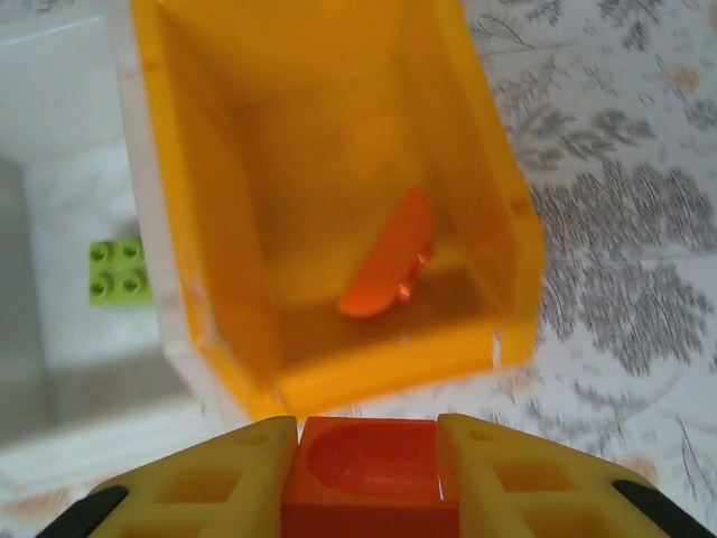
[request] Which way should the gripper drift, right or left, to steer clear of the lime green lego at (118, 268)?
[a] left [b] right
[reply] [b] right
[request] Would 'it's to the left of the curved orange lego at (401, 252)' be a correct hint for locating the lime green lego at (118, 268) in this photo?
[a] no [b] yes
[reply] [b] yes
